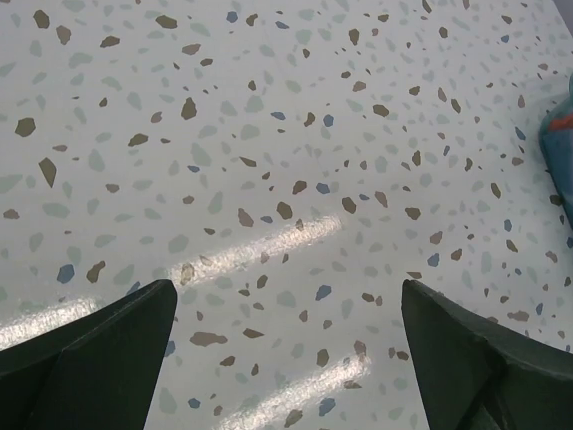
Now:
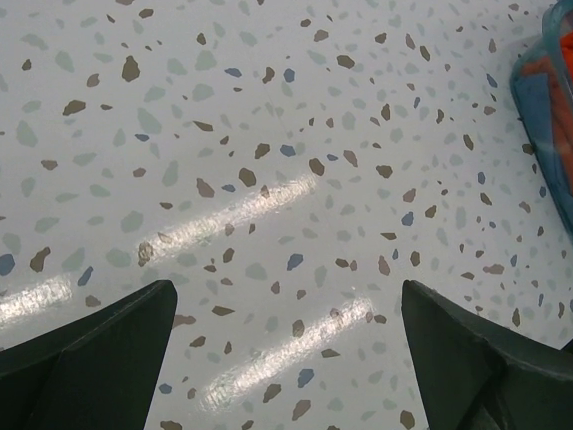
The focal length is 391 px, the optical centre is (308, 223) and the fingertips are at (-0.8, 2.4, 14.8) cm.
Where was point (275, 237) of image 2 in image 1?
[306, 268]
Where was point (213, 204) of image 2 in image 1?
[251, 233]
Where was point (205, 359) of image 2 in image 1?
[233, 379]
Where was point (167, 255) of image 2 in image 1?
[206, 277]
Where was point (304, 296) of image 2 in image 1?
[330, 326]
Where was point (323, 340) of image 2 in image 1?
[346, 371]
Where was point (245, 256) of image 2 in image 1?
[277, 283]
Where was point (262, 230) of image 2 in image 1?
[295, 260]
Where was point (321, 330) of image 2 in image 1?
[344, 361]
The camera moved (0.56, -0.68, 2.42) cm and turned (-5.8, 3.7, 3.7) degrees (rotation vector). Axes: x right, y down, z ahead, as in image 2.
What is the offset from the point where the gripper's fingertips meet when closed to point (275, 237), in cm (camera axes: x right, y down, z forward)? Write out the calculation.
Same point in image 1: (306, 268)
Lens distortion: small
Corrected for the turn = (306, 268) rotated by (5.8, -3.7, -3.7) degrees = (282, 229)
Parallax in y = 229 - 237 = -8 px, too small to triangulate
Estimated depth ~ 35.8 cm
Right of the camera = (x - centre x) * depth / focal length = (275 - 308) * 35.8 / 391 = -3.0 cm
Down from the camera = (y - centre y) * depth / focal length = (237 - 223) * 35.8 / 391 = 1.3 cm
From the fingertips = (right, down, depth) - fingertips = (-3.0, 1.3, 35.8) - (-0.8, 2.4, 14.8) = (-2.2, -1.1, 21.0) cm
Would the fingertips close on that exact spot? no
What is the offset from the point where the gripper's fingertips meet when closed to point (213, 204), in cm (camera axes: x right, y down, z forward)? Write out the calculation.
Same point in image 1: (251, 233)
Lens distortion: small, but there's too little parallax to triangulate reliably
Estimated depth ~ 34.4 cm
Right of the camera = (x - centre x) * depth / focal length = (213 - 308) * 34.4 / 391 = -8.4 cm
Down from the camera = (y - centre y) * depth / focal length = (204 - 223) * 34.4 / 391 = -1.7 cm
From the fingertips = (right, down, depth) - fingertips = (-8.4, -1.7, 34.4) - (-0.8, 2.4, 14.8) = (-7.6, -4.1, 19.6) cm
Would the fingertips close on that exact spot? no
